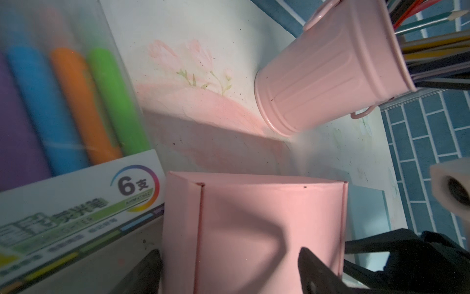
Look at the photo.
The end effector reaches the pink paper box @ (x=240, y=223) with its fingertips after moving 0.7 cm to the right, 2.3 cm up and 0.1 cm forward.
